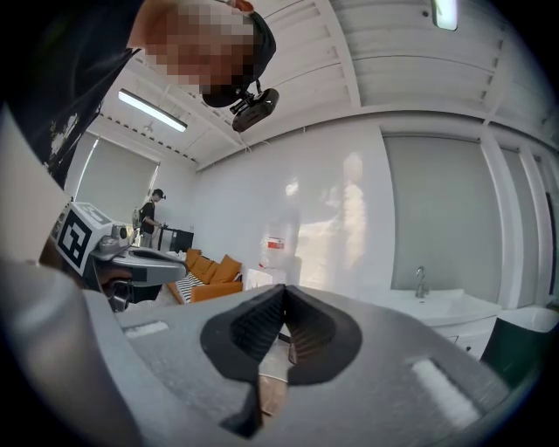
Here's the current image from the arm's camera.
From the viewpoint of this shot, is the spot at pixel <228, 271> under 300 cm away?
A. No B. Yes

B

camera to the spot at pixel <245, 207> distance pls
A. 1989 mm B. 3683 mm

A

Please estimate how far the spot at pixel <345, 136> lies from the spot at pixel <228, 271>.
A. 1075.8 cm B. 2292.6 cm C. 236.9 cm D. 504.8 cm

C

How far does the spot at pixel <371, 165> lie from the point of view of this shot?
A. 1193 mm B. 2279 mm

A

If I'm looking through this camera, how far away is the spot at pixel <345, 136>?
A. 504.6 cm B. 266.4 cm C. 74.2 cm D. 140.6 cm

D

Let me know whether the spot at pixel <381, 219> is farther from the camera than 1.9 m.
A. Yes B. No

B

